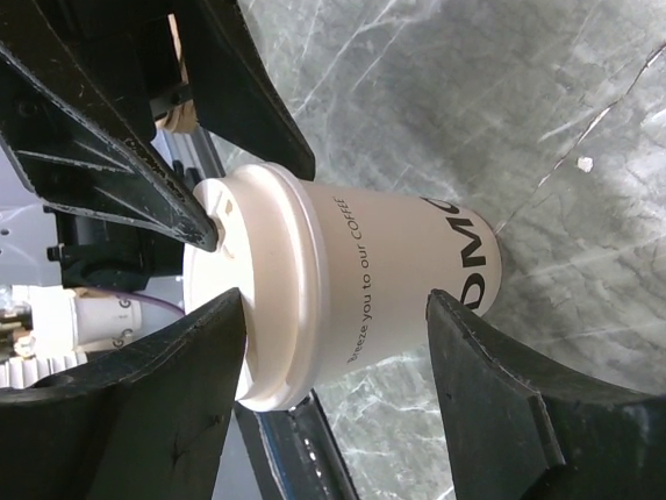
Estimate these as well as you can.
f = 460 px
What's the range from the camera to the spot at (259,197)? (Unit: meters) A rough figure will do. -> Approximately 0.15 m
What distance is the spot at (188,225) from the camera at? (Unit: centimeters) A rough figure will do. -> Approximately 16 cm
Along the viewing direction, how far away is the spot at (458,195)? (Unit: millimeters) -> Approximately 227 mm
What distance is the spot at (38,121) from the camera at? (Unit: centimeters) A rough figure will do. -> Approximately 17 cm
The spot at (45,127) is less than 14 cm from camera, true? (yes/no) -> No
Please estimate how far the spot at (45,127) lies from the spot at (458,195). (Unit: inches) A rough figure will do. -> Approximately 7 in
